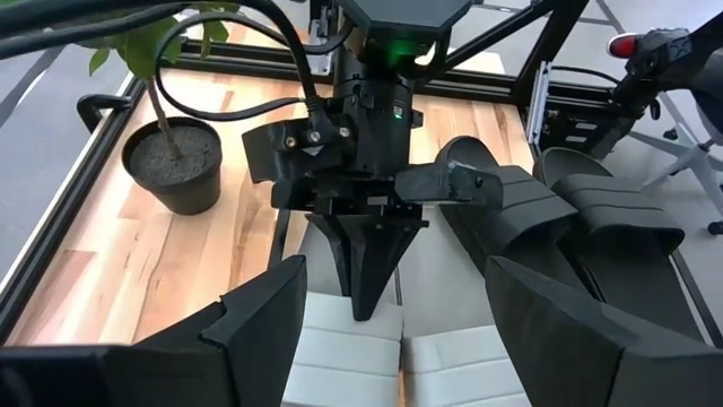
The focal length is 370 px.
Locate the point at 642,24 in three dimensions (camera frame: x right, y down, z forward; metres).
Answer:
(2.067, -1.360, 2.695)

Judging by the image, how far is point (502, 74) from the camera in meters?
0.775

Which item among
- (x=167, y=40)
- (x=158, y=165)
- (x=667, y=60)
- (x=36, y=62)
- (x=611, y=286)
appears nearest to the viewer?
(x=167, y=40)

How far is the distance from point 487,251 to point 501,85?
20.60 inches

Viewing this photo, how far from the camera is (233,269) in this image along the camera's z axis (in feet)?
1.639

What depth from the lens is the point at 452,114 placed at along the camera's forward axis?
736 mm

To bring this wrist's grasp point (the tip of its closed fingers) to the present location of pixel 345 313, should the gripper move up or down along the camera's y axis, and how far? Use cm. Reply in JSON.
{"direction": "down", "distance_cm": 5.7}

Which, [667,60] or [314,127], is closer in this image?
[314,127]

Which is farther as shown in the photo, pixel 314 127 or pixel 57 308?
pixel 57 308

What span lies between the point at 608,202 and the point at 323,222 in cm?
33.0

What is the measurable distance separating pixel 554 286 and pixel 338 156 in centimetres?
14.8

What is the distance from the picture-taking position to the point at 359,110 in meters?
0.222

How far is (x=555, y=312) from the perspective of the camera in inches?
2.89

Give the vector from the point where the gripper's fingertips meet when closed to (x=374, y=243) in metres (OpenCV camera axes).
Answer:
(-0.004, 0.004, 0.127)

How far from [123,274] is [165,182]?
135mm

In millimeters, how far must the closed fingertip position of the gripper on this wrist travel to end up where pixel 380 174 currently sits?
120

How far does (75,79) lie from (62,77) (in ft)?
0.198

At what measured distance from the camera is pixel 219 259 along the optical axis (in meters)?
0.506

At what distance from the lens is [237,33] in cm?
79.0

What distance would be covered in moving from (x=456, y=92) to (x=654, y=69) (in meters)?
0.371

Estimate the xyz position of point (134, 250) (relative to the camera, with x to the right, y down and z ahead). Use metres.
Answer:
(-0.314, 0.059, 0.496)

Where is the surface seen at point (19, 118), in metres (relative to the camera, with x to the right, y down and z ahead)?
(-1.602, -0.413, 1.683)

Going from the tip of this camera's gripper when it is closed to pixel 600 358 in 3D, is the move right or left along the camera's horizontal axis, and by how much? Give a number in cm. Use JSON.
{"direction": "right", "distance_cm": 3.0}

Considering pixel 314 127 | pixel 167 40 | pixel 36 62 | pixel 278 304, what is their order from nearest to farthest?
pixel 278 304, pixel 314 127, pixel 167 40, pixel 36 62

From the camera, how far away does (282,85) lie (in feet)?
2.357

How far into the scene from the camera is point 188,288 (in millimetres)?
477

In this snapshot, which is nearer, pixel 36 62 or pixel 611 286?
pixel 611 286
